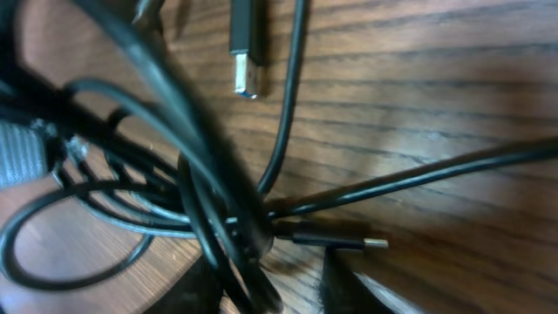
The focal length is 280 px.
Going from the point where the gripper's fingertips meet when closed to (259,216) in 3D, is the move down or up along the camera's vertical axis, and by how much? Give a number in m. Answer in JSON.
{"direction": "up", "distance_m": 0.018}

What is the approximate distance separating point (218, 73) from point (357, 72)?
6.3 cm

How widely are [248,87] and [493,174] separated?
0.081 meters

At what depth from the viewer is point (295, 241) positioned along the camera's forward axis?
0.104 m

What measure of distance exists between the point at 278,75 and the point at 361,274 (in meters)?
0.077

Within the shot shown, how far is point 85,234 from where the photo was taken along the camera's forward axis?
0.794ft

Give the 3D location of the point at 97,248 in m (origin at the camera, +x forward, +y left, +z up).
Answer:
(0.229, 0.146, -0.076)

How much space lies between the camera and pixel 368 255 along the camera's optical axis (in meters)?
0.094

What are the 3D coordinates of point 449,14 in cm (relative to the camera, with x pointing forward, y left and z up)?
(7.3, -4.5, 3.7)

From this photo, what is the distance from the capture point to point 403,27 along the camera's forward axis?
0.262 ft

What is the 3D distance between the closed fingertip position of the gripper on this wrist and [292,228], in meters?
0.014

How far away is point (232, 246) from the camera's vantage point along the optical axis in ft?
0.256

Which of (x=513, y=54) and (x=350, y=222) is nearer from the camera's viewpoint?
(x=513, y=54)

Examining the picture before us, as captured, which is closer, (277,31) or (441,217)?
(441,217)

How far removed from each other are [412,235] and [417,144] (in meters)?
0.028

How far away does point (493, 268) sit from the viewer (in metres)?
0.074

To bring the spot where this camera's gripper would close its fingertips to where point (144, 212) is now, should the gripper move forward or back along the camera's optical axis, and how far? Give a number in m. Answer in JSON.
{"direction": "forward", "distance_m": 0.019}

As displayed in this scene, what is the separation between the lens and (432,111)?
78 mm

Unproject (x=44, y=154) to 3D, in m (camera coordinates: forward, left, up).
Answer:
(0.079, 0.065, 0.000)

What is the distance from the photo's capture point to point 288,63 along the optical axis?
0.336ft

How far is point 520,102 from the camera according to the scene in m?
0.067

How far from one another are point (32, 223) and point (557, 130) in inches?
18.05

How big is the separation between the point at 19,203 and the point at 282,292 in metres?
0.412

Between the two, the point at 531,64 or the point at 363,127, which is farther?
the point at 363,127

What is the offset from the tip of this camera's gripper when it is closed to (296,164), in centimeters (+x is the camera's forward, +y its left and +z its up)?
(1.2, -0.8, 3.1)
